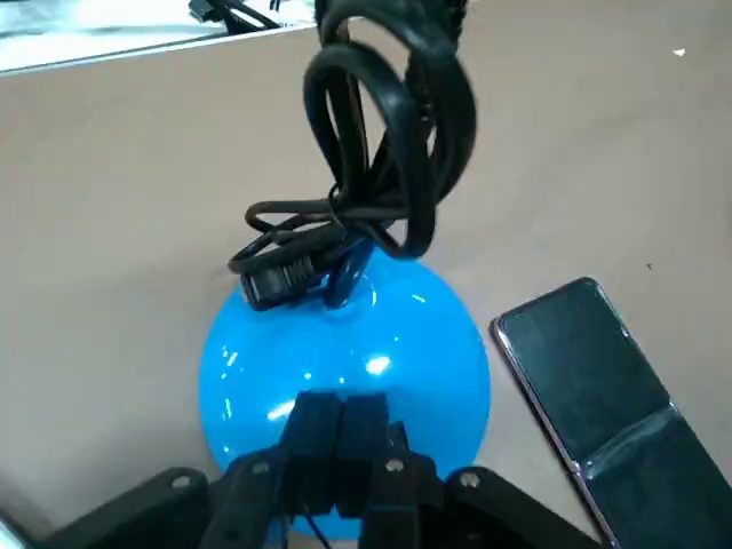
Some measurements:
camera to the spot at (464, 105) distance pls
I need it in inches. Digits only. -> 2.6
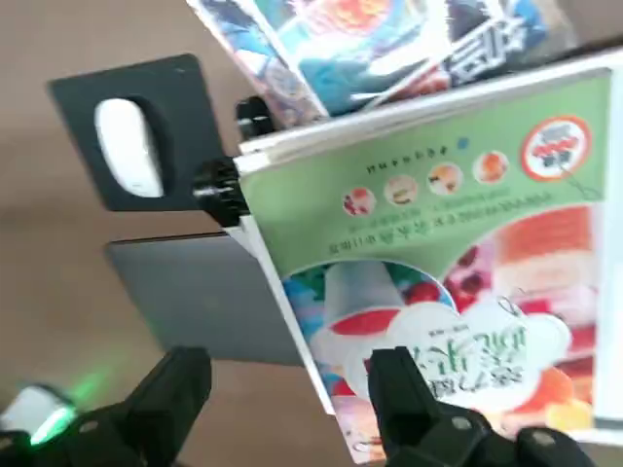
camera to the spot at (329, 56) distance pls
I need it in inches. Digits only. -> 11.1
